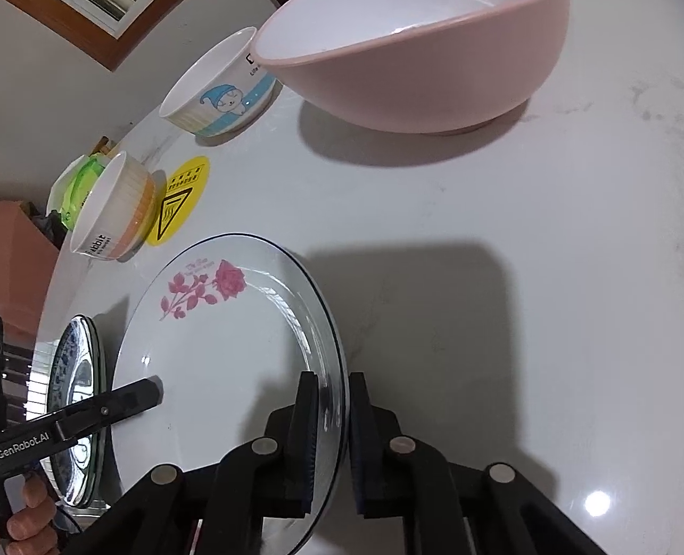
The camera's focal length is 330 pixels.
| deeper of the spot at [447, 46] and the spot at [249, 321] | the spot at [249, 321] |
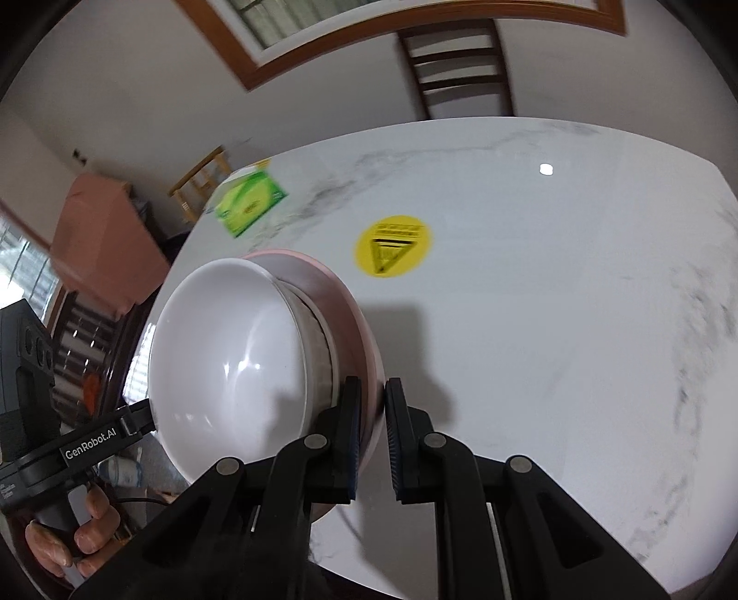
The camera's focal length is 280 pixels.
| deeper of the spot at [151, 374] and the spot at [462, 486] | the spot at [151, 374] |
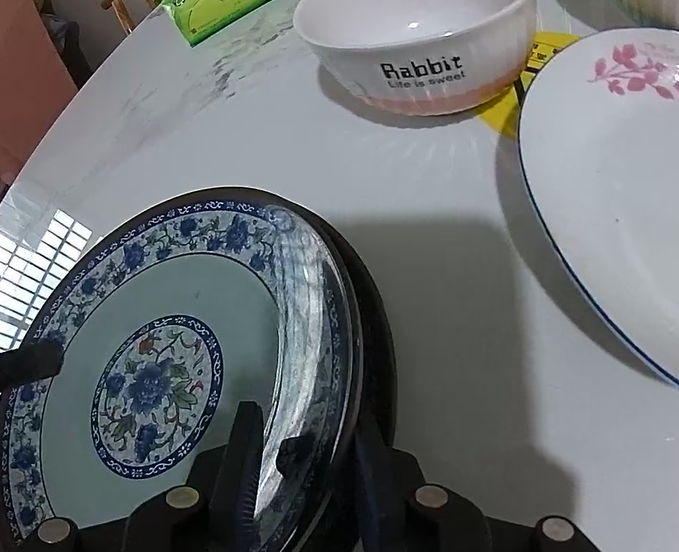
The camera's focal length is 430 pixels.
| deeper of the spot at [370, 523] and the spot at [569, 368] | the spot at [569, 368] |
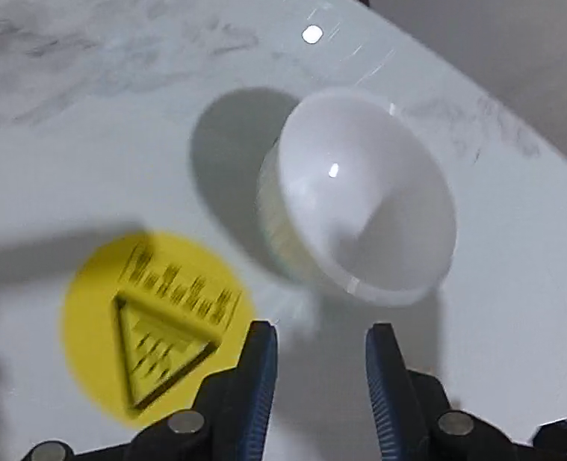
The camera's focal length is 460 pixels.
| deeper of the spot at [114, 250] and the spot at [560, 332] | the spot at [560, 332] |
